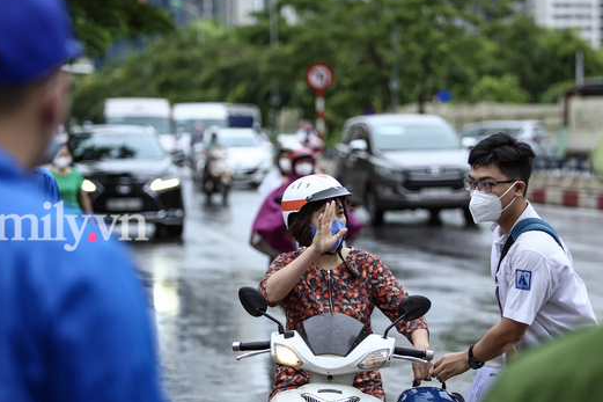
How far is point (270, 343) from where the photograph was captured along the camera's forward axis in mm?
3908

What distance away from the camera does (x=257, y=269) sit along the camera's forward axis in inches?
502

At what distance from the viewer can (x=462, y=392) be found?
6935 mm

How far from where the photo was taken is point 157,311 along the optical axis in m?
10.1

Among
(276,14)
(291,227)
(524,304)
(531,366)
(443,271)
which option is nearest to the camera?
(531,366)

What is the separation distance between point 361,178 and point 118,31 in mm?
4807

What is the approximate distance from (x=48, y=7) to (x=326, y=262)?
8.86ft

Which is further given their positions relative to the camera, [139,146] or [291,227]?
[139,146]

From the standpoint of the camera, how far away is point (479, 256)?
14.0 metres

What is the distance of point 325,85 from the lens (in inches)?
1025

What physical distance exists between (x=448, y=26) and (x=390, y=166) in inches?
860

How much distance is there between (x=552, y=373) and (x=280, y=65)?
160 feet

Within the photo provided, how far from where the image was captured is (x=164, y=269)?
12938mm

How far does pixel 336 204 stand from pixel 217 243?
11461 mm

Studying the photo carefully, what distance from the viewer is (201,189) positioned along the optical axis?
2806cm

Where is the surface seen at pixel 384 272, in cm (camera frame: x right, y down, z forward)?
(32, 28, 425)

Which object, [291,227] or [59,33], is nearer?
[59,33]

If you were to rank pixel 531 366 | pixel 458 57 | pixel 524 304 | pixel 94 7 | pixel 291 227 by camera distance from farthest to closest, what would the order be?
1. pixel 458 57
2. pixel 94 7
3. pixel 291 227
4. pixel 524 304
5. pixel 531 366

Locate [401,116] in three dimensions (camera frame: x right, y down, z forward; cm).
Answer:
(178, -151, 1980)

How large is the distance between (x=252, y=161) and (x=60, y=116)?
91.6 ft

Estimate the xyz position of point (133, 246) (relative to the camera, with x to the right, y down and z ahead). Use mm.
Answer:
(-2353, 634, 15570)

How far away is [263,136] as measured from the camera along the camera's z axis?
117 ft

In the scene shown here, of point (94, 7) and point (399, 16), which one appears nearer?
point (94, 7)
